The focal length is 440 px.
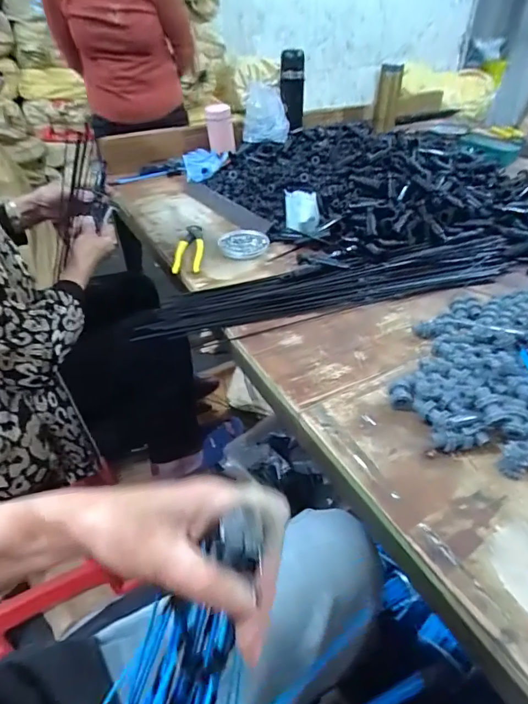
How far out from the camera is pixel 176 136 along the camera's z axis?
3.644ft

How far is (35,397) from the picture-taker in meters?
0.687

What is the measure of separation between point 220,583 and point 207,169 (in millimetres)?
966

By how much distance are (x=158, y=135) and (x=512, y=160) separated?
0.872m

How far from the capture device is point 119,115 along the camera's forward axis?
1644 mm

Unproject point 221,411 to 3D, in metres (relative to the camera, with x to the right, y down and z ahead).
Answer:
(-0.142, 0.199, 1.461)

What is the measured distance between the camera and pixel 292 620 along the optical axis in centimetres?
40.1

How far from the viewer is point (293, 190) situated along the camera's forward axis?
91.5 cm

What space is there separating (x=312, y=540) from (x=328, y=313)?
31.3 cm

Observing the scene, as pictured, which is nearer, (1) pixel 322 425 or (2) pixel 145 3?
(1) pixel 322 425

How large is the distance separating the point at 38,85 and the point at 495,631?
2.356 metres

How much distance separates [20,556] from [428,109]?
1.487 meters

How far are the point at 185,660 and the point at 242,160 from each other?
41.37 inches

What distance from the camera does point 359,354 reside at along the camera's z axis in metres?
0.564

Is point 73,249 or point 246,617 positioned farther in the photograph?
point 73,249

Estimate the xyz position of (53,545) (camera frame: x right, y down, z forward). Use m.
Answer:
(-0.140, 0.128, 0.290)

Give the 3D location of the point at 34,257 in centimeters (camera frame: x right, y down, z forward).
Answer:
(-49.5, -20.4, 94.4)

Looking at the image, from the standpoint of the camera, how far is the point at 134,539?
0.258m

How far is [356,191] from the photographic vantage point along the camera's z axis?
0.824 meters

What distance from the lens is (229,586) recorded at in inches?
9.39

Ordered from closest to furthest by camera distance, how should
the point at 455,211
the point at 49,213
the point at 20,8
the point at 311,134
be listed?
the point at 455,211, the point at 49,213, the point at 311,134, the point at 20,8

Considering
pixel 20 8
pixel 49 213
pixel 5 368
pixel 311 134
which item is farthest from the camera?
pixel 20 8

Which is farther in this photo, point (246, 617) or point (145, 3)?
point (145, 3)
